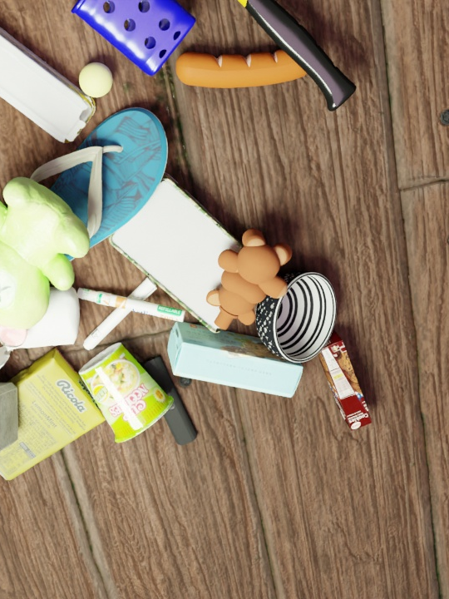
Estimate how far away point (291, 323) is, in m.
0.983
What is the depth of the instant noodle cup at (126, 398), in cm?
103.5
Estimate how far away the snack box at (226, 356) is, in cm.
103.9
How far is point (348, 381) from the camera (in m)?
1.058
